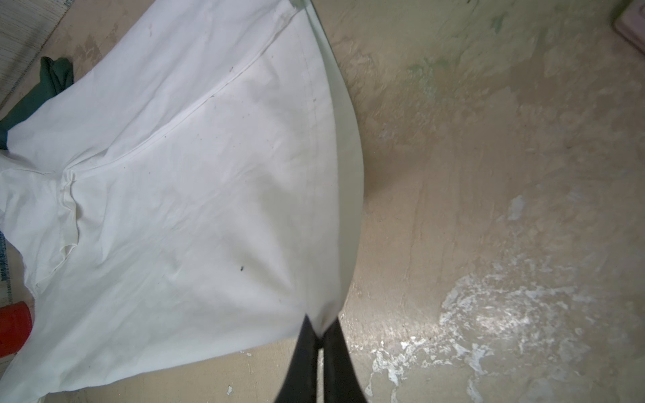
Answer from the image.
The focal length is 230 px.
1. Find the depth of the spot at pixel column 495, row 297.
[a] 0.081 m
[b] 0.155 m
[b] 0.155 m
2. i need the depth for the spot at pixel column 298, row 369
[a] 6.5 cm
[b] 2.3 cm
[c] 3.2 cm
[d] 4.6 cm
[a] 6.5 cm
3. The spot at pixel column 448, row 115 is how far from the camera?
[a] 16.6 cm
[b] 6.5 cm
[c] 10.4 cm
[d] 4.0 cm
[a] 16.6 cm
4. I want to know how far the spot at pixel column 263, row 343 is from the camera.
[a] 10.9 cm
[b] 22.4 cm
[b] 22.4 cm
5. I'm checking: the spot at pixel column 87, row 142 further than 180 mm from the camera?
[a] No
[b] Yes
[b] Yes
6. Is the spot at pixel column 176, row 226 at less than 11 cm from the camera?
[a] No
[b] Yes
[a] No
